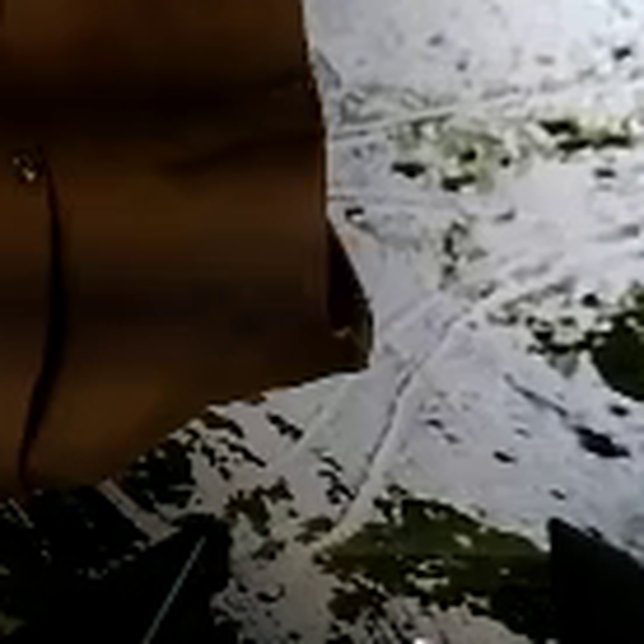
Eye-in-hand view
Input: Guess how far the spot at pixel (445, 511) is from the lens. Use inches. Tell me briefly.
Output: Estimated at 9 inches.
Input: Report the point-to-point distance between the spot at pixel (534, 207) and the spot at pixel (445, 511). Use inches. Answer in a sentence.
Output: The distance is about 3 inches.
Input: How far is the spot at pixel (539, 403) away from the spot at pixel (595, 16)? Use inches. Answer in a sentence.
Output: It comes to 3 inches.
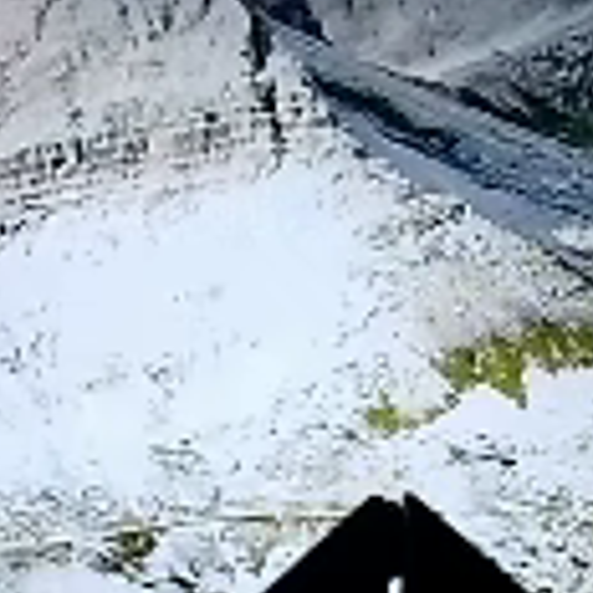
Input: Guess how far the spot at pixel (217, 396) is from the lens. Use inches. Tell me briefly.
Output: Estimated at 17 inches.
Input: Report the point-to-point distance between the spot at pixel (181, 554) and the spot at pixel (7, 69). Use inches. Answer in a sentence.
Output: The distance is about 8 inches.
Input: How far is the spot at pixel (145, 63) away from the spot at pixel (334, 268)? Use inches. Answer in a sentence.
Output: It comes to 4 inches.
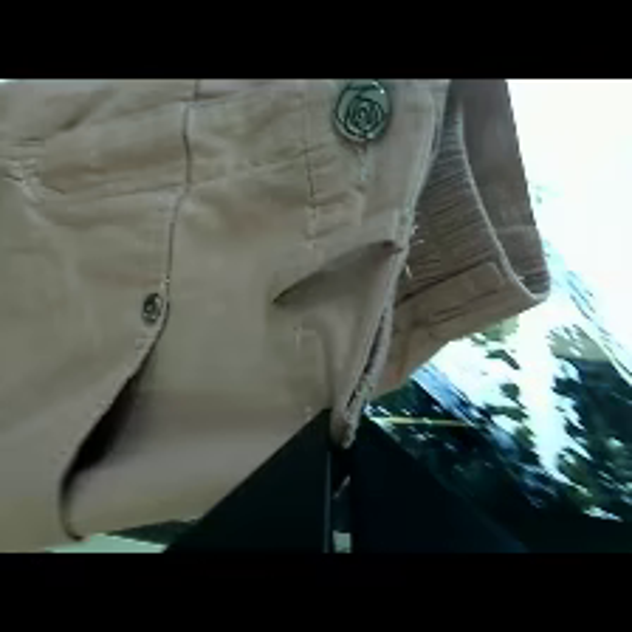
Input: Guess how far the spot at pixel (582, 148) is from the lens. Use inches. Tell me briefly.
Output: Estimated at 9 inches.
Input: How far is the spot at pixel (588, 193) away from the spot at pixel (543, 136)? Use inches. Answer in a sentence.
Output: It comes to 1 inch.
